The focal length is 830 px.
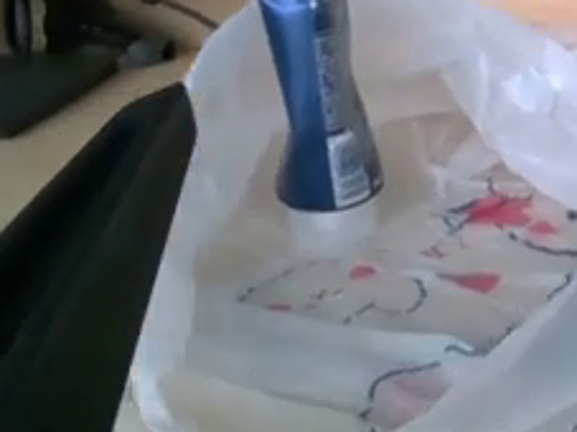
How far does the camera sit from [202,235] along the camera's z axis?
42.2cm

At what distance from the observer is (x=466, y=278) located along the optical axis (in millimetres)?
405

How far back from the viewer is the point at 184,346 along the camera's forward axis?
1.140 feet

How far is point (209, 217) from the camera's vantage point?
1.408ft

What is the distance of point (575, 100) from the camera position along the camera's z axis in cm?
45.6

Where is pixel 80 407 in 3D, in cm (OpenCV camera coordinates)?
(-2.0, 1.9, 9.1)

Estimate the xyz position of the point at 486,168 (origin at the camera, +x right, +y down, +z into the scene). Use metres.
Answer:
(0.118, -0.027, 0.487)

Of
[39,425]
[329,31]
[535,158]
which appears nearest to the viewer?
[39,425]

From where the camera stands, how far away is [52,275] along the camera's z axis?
93mm

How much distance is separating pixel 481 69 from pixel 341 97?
0.363 ft

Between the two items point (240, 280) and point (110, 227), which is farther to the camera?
point (240, 280)

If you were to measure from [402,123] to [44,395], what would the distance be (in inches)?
16.77

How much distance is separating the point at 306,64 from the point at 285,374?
0.142 m

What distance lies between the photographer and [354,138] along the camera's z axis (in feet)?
1.378

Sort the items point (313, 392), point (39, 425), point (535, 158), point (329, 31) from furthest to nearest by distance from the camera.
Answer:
point (535, 158)
point (329, 31)
point (313, 392)
point (39, 425)

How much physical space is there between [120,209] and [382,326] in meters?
0.292

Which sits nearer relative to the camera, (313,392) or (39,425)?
(39,425)

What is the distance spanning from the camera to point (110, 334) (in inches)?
3.86

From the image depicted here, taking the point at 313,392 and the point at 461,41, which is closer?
the point at 313,392

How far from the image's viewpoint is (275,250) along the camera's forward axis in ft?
1.489

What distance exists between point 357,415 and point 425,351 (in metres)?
0.045

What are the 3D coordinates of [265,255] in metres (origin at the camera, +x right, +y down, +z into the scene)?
(-0.010, 0.020, 0.451)

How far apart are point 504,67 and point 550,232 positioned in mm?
107
